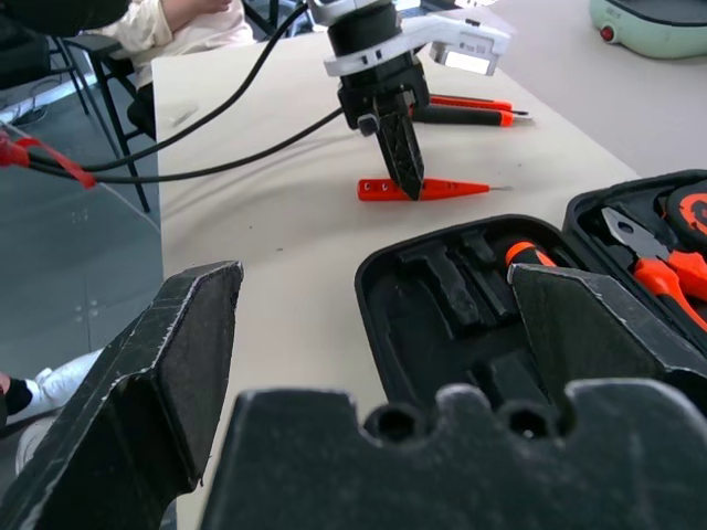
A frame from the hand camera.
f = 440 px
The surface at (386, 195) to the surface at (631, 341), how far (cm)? About 29.7 cm, straight-line.
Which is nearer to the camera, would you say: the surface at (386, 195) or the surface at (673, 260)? The surface at (673, 260) is nearer the lens.
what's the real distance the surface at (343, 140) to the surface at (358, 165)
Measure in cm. roughly 4.7 cm
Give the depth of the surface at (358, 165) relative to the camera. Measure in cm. Depth: 39.7 cm.
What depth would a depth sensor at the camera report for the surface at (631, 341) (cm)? 6.2 cm.
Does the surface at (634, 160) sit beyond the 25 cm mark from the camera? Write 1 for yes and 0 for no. 1
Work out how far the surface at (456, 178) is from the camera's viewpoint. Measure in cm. Depth: 37.6 cm.
